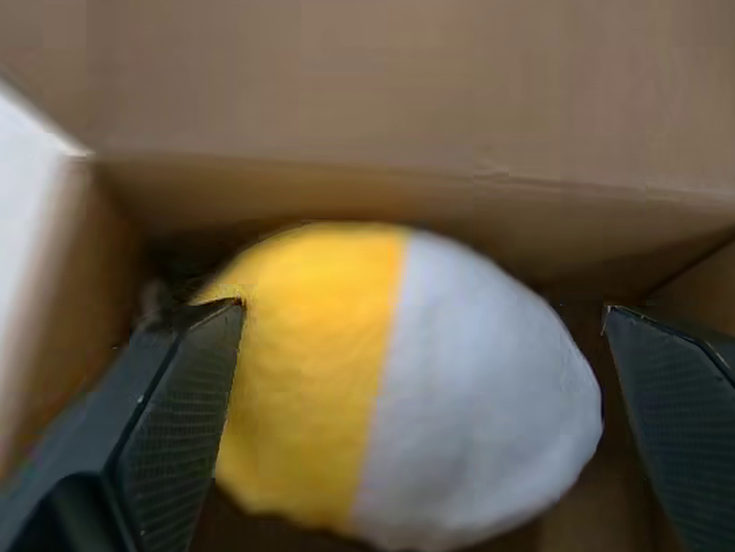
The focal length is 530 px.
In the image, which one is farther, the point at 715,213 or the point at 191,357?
the point at 715,213

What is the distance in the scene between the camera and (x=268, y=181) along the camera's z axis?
0.350ft

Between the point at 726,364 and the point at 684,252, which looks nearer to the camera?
the point at 726,364

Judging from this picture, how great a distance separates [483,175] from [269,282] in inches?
1.83

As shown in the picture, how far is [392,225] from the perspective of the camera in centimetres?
11.6

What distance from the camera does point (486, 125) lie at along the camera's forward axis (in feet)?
0.35

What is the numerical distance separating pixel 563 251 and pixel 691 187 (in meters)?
0.03

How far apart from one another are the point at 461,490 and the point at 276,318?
0.152 feet

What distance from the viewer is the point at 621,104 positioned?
0.11 m

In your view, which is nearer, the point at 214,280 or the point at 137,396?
the point at 137,396

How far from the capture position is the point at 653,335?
0.08 meters

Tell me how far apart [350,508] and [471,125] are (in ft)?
0.25

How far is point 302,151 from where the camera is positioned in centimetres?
10.3

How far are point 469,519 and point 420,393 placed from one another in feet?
0.09

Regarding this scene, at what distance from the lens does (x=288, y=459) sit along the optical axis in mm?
95

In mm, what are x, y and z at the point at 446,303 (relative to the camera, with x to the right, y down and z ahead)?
(15, 5, 99)

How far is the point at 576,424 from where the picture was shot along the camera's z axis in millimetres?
104

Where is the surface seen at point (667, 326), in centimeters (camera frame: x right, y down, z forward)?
(4.8, 0.8, 8.2)

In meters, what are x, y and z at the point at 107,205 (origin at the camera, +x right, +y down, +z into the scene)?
(-0.054, -0.015, 0.111)

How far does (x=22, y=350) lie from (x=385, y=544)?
7.2cm

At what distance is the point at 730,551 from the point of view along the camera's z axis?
0.07 meters
